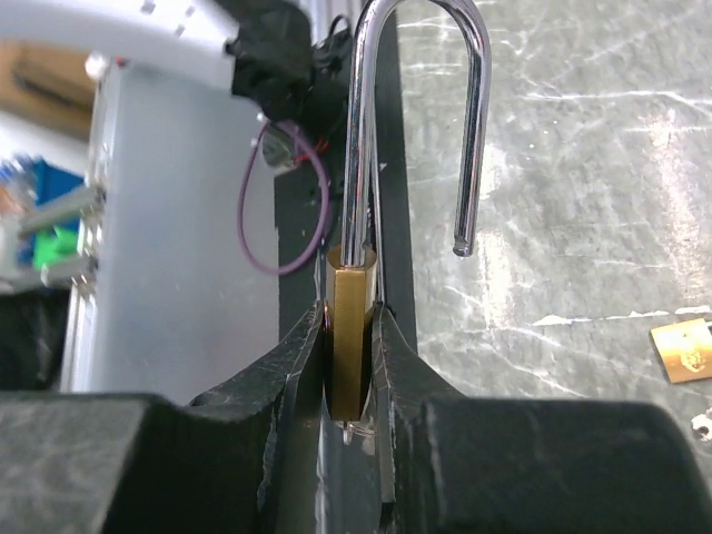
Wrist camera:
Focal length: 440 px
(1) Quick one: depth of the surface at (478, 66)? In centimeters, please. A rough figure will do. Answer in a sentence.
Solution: The camera is separated from the surface at (478, 66) by 13 cm.
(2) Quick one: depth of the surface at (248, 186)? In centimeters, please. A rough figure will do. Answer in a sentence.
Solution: The camera is separated from the surface at (248, 186) by 54 cm.
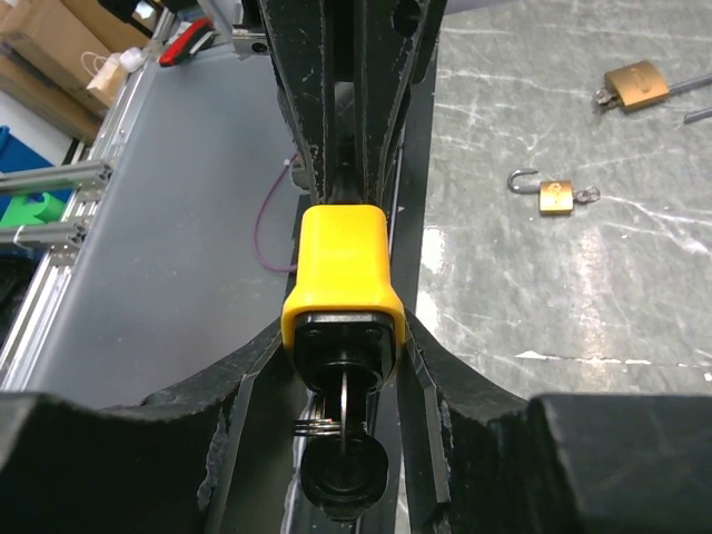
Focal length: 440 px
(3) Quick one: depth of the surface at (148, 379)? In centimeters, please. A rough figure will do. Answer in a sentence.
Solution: The camera is separated from the surface at (148, 379) by 54 cm.
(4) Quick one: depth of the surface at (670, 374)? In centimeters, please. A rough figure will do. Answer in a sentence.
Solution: The camera is separated from the surface at (670, 374) by 37 cm.
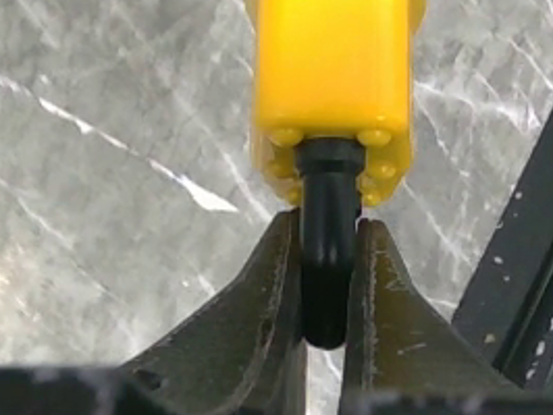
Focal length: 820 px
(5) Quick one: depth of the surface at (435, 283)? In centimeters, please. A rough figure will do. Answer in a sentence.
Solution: The camera is separated from the surface at (435, 283) by 35 cm.
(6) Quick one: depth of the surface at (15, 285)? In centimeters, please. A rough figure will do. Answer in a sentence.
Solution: The camera is separated from the surface at (15, 285) by 32 cm.
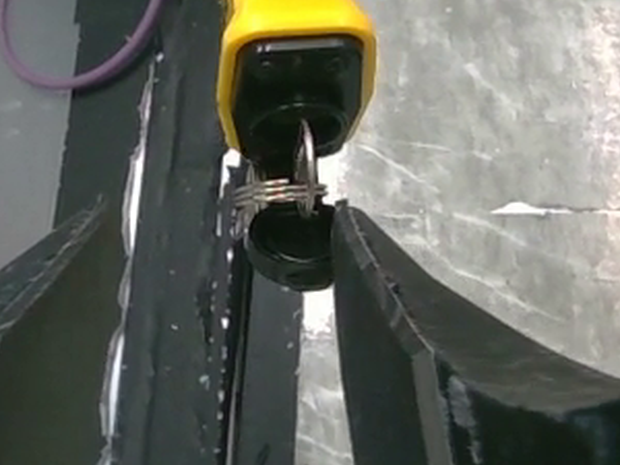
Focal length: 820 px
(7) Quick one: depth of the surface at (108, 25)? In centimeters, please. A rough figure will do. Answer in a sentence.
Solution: The camera is separated from the surface at (108, 25) by 52 cm.
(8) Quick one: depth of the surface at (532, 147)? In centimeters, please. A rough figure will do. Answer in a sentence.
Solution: The camera is separated from the surface at (532, 147) by 45 cm.
